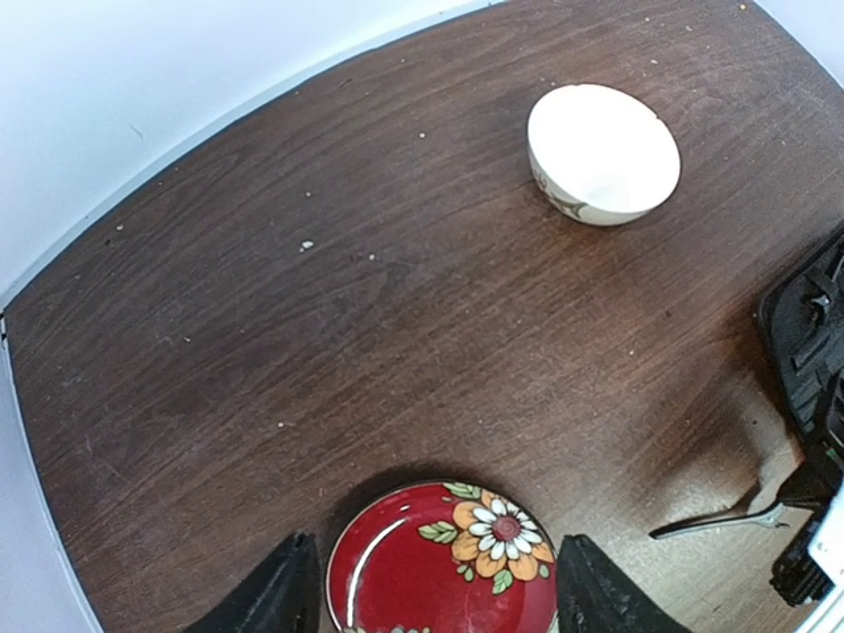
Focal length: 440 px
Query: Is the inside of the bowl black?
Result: No, it's white
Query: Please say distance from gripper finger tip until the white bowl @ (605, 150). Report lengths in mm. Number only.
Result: 295
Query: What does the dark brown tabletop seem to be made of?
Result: Wood, or a wood-look laminate
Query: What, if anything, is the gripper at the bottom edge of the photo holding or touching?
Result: Its black fingers are on either side of the plate, but it isn't clear whether they are touching it.
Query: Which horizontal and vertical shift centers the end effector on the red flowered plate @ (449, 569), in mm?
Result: 8 right, 175 down
